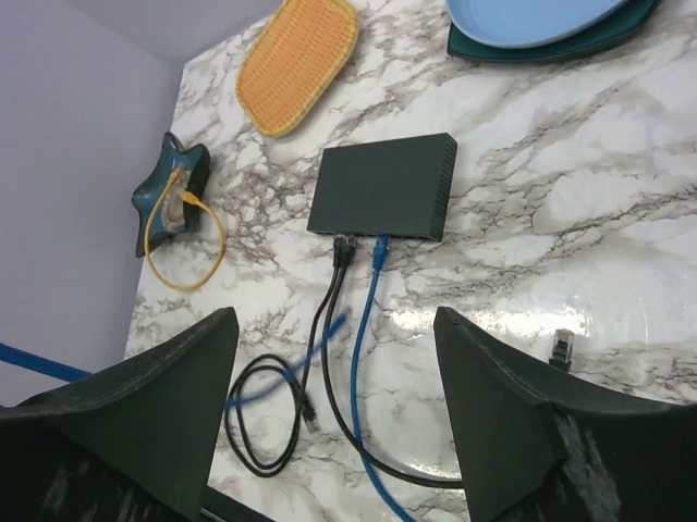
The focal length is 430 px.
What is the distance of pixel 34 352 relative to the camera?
0.664 meters

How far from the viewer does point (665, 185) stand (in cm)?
30.2

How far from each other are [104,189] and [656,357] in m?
0.819

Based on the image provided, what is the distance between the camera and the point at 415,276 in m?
0.412

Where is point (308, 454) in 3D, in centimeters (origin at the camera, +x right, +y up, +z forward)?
(-4.5, -20.0, 44.5)

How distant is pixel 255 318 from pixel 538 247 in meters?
0.347

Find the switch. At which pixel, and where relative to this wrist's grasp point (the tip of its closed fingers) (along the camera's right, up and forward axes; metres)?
[387,184], offset (0.041, 0.098, 0.276)

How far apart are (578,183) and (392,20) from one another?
1.030ft

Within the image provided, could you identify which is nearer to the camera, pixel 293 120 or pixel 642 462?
pixel 642 462

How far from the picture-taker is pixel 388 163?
16.96 inches

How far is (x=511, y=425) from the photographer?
0.263ft

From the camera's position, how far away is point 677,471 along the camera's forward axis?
1.72 inches

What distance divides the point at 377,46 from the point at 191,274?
0.422 meters

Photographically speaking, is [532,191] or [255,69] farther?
[255,69]

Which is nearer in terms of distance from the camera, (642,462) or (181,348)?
(642,462)

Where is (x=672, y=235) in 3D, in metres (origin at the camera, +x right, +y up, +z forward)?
(0.223, 0.019, 0.293)

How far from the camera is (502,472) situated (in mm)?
85

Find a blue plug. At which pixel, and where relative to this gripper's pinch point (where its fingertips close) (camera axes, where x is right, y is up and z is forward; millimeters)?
[380, 250], offset (35, 32, 274)

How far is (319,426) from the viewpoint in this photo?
0.445 m
